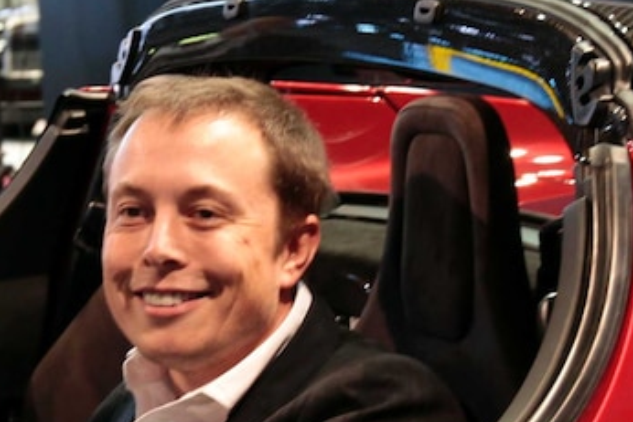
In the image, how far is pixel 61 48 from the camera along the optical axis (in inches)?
373

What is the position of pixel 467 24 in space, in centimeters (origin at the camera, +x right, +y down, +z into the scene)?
(16, -19, 177)

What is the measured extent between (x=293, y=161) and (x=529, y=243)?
0.47 metres

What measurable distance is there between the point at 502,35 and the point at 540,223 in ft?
1.55

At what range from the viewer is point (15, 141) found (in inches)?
455

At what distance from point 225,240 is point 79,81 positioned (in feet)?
25.6

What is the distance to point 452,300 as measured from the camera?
1716 millimetres

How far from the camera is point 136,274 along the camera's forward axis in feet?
5.48

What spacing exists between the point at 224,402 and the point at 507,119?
1.28m

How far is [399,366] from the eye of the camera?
62.3 inches

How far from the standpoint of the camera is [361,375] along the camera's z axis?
155 cm

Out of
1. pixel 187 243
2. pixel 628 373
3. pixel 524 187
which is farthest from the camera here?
pixel 524 187

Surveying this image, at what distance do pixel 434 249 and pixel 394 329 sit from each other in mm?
135

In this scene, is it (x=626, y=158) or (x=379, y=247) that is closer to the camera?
(x=626, y=158)

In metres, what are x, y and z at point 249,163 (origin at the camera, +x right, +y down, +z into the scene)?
(-0.07, -0.05, 1.69)

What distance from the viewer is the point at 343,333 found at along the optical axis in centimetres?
172

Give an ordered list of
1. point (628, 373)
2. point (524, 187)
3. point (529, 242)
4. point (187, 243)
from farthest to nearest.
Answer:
point (524, 187), point (529, 242), point (187, 243), point (628, 373)

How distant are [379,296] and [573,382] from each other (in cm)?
54

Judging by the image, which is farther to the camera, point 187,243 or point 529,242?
point 529,242

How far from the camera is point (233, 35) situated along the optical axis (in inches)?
84.7

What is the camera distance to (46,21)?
9.59m

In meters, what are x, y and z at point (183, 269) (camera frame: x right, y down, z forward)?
(-0.13, 0.06, 1.65)

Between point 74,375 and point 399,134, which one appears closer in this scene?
point 399,134
